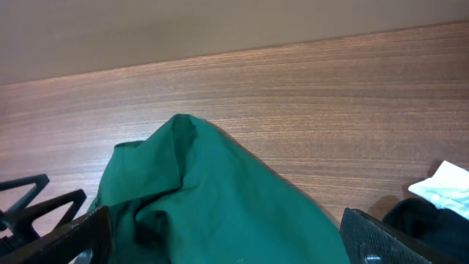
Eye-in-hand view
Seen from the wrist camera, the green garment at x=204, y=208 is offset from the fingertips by 4.2 centimeters left.
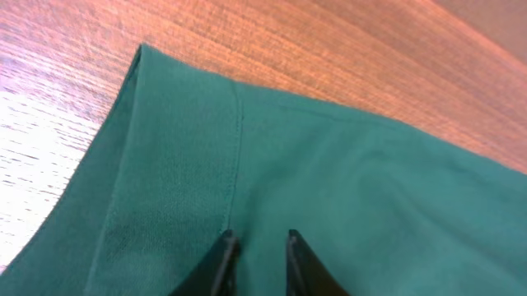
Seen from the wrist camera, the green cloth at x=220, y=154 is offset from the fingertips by 2.0 centimeters left.
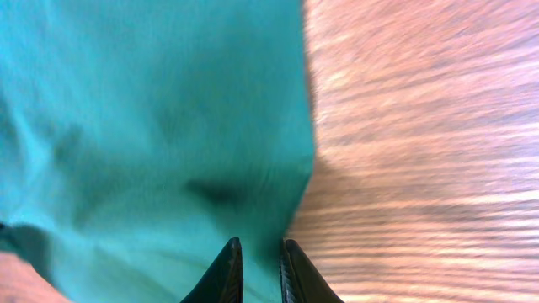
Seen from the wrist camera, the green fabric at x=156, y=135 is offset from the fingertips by 7.1 centimeters left.
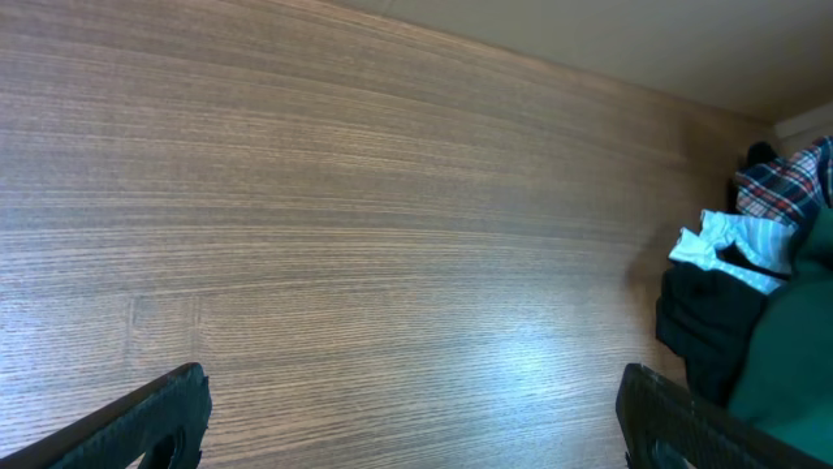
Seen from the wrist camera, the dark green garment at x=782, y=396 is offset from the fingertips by 33.0 centimeters right.
